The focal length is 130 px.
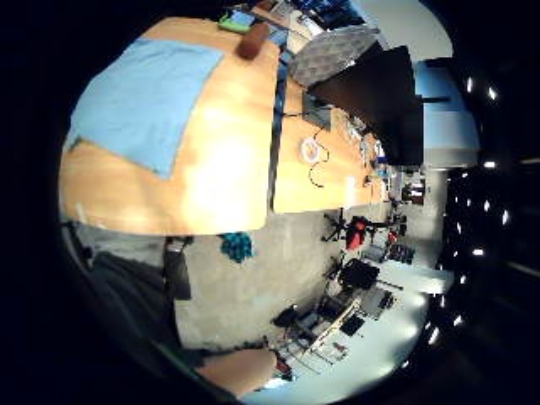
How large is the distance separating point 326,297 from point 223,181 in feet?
11.388

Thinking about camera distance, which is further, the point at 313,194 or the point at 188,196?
the point at 313,194

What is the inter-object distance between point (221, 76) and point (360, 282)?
8.799 ft

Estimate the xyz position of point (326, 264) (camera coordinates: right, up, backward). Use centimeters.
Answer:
(97.5, -144.7, -202.8)

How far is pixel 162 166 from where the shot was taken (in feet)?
0.762

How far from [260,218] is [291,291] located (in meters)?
1.990

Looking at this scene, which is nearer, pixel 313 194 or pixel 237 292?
pixel 313 194

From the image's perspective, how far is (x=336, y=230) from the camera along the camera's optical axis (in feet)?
6.075

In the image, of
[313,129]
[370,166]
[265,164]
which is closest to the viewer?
[265,164]

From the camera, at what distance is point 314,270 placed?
1.873 metres

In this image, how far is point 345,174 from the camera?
0.747 m

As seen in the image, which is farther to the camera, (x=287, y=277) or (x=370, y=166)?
(x=287, y=277)

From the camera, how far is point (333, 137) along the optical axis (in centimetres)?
67.1

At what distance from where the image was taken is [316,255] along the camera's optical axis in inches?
72.98

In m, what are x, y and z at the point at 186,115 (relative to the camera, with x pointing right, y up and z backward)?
(-0.206, 0.165, -0.252)

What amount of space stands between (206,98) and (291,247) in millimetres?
1712

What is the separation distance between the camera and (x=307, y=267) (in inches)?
69.89

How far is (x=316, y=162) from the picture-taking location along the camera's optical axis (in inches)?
23.04

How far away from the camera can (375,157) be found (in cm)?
110.0

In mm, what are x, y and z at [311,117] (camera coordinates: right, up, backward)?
(178, 311, -546)

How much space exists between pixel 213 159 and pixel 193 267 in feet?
4.112

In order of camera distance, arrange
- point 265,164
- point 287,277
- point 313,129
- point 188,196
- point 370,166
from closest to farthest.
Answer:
point 188,196 < point 265,164 < point 313,129 < point 370,166 < point 287,277

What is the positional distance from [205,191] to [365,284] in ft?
8.080
